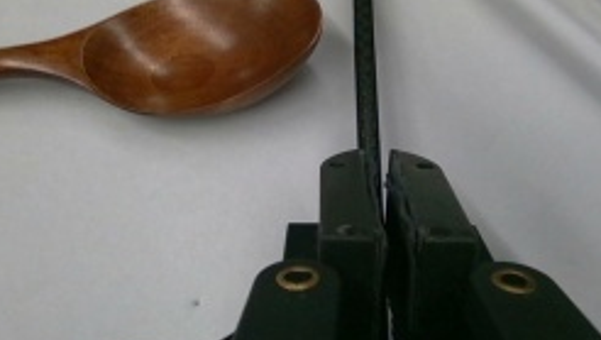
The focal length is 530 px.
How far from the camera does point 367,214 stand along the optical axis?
0.256ft

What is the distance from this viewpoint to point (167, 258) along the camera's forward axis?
128 mm

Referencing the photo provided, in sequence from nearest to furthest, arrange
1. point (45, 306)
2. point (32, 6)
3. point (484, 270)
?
point (484, 270)
point (45, 306)
point (32, 6)

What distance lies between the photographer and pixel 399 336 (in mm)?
80

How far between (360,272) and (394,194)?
1.9 cm

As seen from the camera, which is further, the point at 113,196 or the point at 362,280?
the point at 113,196

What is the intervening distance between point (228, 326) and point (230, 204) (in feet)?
0.096

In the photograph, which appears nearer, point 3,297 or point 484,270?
point 484,270

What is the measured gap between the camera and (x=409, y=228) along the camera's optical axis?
0.254 feet

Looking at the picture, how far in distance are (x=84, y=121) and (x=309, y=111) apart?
0.062m

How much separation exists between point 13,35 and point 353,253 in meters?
0.141

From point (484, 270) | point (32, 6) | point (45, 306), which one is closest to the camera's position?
point (484, 270)

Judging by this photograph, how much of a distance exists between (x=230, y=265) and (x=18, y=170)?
0.213ft

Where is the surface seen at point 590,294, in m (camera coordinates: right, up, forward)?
(0.063, -0.027, 0.113)

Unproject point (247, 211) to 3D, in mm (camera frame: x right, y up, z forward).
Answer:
(-13, -10, 130)

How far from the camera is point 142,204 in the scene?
0.441 feet

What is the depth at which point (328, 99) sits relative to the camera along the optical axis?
14.1 centimetres

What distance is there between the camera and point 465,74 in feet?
0.457

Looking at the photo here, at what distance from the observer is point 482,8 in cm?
14.8

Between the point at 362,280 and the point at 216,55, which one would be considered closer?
the point at 362,280

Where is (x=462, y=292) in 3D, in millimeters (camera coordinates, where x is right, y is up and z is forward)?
(22, -17, 72)

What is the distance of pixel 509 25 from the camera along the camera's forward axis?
145mm

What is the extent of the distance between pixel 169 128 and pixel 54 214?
3.5cm
